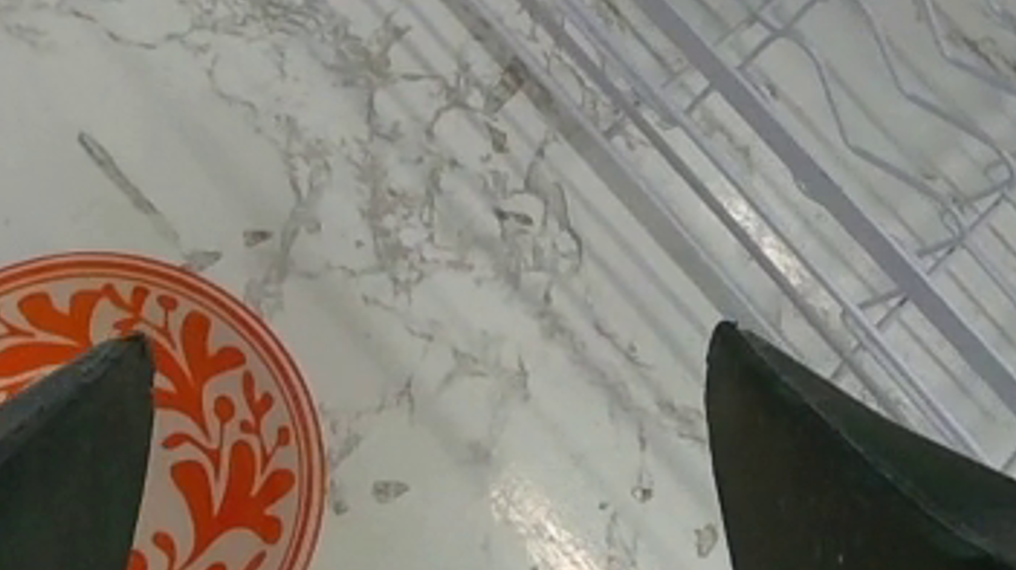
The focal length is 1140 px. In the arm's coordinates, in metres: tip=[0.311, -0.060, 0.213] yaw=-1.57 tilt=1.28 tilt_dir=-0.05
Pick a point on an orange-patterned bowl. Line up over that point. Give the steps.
Orange-patterned bowl: pixel (233, 504)
Spot straight below the gripper: (329, 516)
Error right in the picture ≈ -0.024 m
Error up in the picture ≈ 0.007 m
Picture right, in the arm's axes = (cos(yaw), sin(yaw)) = (cos(-1.57), sin(-1.57)) = (0.001, -1.000)
Picture up, in the arm's axes = (-sin(yaw), cos(yaw)) = (1.000, 0.001)
Move = error right * picture right + error up * picture up = -0.024 * (0.001, -1.000) + 0.007 * (1.000, 0.001) = (0.007, 0.024) m
Goal = tip + move = (0.311, -0.060) + (0.007, 0.024) = (0.318, -0.036) m
Distance to move = sqrt(0.007^2 + 0.024^2) = 0.025 m
Lined up before the move (within 0.02 m)? 0.025 >= 0.02, so no
